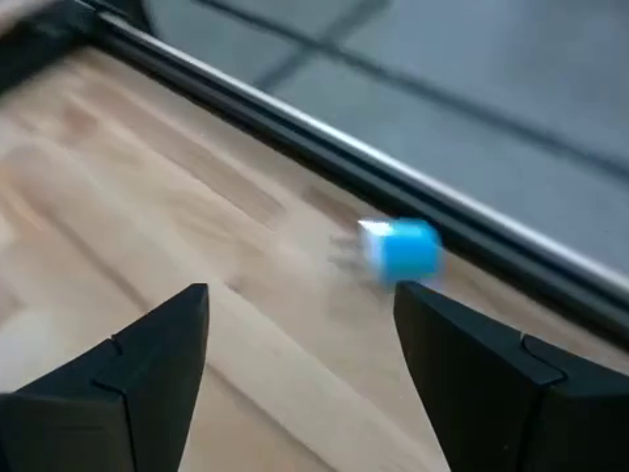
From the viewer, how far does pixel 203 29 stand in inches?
72.96

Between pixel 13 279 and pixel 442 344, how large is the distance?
0.888 feet

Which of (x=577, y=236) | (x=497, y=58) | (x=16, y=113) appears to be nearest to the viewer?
(x=16, y=113)

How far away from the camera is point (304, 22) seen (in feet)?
5.920

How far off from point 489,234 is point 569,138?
1.332 m

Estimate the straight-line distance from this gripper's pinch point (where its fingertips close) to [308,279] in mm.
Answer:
138

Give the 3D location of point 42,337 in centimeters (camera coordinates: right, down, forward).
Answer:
(-15.5, 5.8, 22.8)

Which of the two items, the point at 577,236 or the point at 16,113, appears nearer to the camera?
the point at 16,113

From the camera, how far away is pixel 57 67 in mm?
381

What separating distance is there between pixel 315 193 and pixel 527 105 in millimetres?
1409

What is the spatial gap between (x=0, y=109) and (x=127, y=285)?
9.47 inches

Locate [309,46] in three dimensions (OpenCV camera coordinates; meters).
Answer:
(-0.021, -0.753, 1.693)

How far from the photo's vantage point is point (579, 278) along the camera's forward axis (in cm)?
22.6

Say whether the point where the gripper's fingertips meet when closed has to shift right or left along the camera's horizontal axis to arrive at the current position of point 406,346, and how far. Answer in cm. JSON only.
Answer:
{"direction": "right", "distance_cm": 2.2}

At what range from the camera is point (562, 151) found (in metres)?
1.321

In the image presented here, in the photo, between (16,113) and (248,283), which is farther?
(16,113)

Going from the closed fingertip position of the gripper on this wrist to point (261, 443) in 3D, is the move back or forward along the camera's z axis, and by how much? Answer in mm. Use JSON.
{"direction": "forward", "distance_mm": 89}

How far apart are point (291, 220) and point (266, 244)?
0.023 meters

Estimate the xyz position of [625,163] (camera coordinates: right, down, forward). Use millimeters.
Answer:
(875, -206, 1287)

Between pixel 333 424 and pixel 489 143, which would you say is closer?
pixel 333 424

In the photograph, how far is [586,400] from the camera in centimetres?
5.4

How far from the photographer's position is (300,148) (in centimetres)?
29.0

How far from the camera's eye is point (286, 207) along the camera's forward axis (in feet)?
0.909

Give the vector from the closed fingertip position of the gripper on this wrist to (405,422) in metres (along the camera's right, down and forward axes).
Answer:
(0.043, 0.070, 0.095)

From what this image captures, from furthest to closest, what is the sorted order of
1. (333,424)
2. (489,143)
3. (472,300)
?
(489,143) → (472,300) → (333,424)

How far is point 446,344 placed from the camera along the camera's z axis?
0.276ft

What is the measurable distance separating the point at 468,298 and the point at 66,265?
241mm
